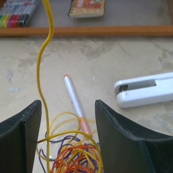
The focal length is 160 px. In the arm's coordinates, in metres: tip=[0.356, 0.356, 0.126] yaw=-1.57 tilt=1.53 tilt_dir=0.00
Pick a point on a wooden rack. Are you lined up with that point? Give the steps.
Wooden rack: at (80, 30)
Going straight down, the gripper lands at: (83, 141)
Error right in the image ≈ 0.011 m
Error up in the image ≈ 0.229 m
Image right, in the arm's axes = (cos(yaw), sin(yaw)) = (cos(-1.57), sin(-1.57)) = (0.001, -1.000)
Image up, in the arm's axes = (-sin(yaw), cos(yaw)) = (1.000, 0.001)
Move = error right × image right + error up × image up = 0.011 × (0.001, -1.000) + 0.229 × (1.000, 0.001) = (0.229, -0.011) m
New position = tip + move = (0.356, 0.356) + (0.229, -0.011) = (0.585, 0.345) m
Length of the move = √(0.229² + (-0.011)²) = 0.229 m
Lined up (within 0.02 m)? 0.229 ≥ 0.02, so no
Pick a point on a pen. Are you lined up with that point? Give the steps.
Pen: at (74, 99)
Going straight down, the gripper lands at: (83, 141)
Error right in the image ≈ -0.010 m
Error up in the image ≈ 0.070 m
Image right, in the arm's axes = (cos(yaw), sin(yaw)) = (cos(-1.57), sin(-1.57)) = (0.001, -1.000)
Image up, in the arm's axes = (-sin(yaw), cos(yaw)) = (1.000, 0.001)
Move = error right × image right + error up × image up = -0.010 × (0.001, -1.000) + 0.070 × (1.000, 0.001) = (0.070, 0.010) m
New position = tip + move = (0.356, 0.356) + (0.070, 0.010) = (0.426, 0.366) m
Length of the move = √(0.070² + 0.010²) = 0.071 m
Lined up (within 0.02 m)? 0.071 ≥ 0.02, so no
